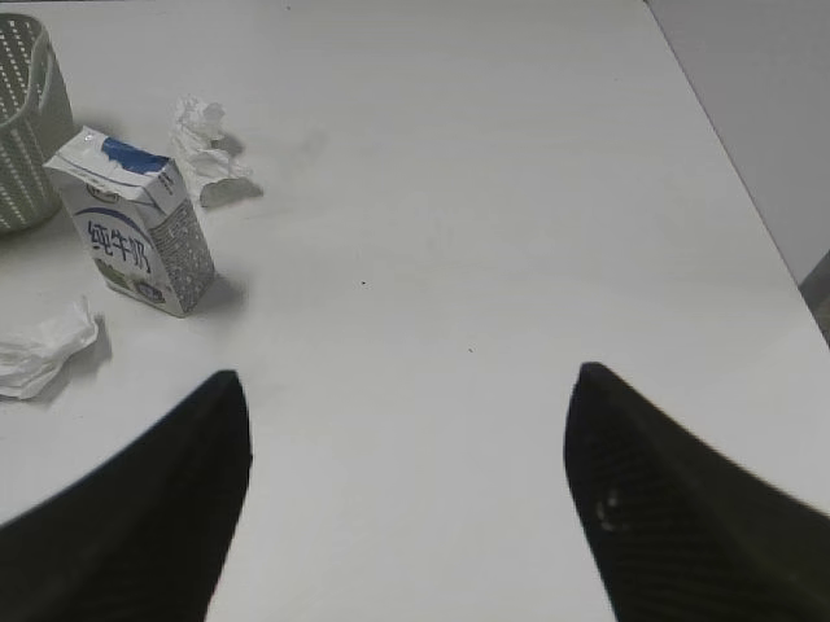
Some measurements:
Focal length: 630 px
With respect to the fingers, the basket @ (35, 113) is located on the left.
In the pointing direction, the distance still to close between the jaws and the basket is 354 millimetres.
